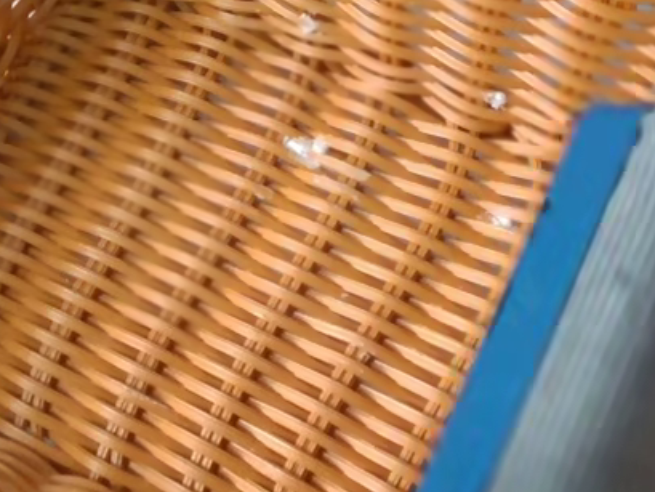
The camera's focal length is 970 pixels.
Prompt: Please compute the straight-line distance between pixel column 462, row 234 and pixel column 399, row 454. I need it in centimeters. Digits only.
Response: 6.3

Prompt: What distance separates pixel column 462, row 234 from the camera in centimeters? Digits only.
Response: 27.8

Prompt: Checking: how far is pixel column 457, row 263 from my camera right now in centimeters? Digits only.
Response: 27.6

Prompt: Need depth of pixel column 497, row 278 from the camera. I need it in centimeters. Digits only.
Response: 27.1

